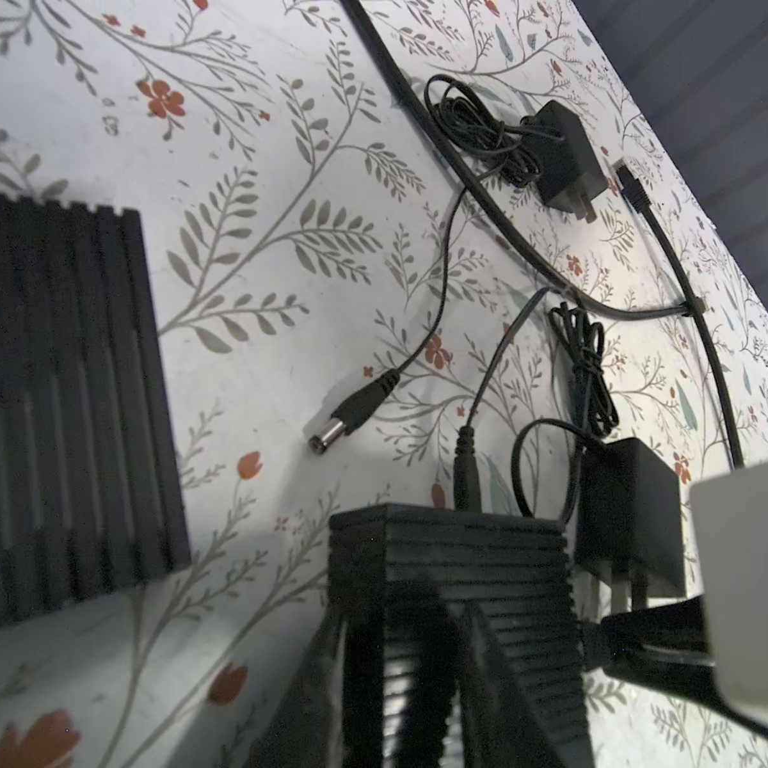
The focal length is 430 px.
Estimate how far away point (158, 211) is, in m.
0.12
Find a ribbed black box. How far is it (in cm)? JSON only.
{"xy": [417, 561], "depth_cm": 9.6}
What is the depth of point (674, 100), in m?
0.48
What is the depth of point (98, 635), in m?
0.08
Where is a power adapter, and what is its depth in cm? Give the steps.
Location: (571, 182)
Edges: (539, 111), (587, 221)
Size in pixels = √((587 - 539)² + (221 - 111)²) = 120 px
Physical size ≈ 6.5 cm
Distance = focal length · physical size / size in pixels = 430 · 6.5 / 120 = 23.3 cm
